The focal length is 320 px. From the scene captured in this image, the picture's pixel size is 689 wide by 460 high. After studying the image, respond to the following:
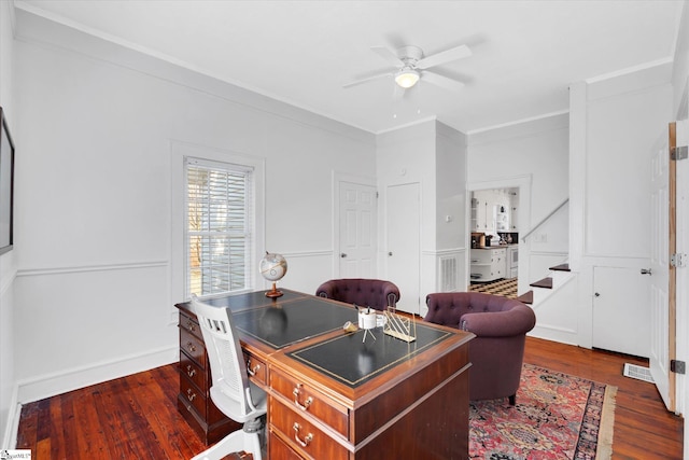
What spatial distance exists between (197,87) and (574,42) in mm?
3626

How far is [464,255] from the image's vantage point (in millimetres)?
5445

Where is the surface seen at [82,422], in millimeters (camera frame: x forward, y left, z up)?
(2207, 1805, -1327)

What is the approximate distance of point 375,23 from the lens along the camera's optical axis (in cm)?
257

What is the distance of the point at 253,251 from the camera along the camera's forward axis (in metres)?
3.88

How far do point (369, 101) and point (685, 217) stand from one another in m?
3.26

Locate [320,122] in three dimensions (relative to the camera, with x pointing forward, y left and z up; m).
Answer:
(4.60, 0.35, 1.55)

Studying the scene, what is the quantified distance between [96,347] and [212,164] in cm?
202

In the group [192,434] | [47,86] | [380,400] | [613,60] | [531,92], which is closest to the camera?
[380,400]

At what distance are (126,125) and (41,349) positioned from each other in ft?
6.49

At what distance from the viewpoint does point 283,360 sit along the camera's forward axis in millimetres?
1345

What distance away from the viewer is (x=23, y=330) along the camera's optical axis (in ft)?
8.04

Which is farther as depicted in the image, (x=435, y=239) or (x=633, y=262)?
(x=435, y=239)

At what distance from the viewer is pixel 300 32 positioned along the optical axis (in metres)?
2.71

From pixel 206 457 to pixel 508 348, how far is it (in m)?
2.00

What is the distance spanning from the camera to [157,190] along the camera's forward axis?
10.2 feet

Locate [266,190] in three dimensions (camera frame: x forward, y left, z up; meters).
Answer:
(4.00, 0.97, 0.50)

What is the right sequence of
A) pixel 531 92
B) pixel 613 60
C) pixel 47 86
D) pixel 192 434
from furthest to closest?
pixel 531 92 > pixel 613 60 > pixel 47 86 > pixel 192 434

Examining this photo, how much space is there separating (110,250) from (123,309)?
0.55 metres

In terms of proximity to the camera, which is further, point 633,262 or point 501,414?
point 633,262

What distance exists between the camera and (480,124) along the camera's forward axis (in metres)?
5.08

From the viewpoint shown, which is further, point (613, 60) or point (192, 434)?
point (613, 60)

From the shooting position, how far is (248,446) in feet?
5.52
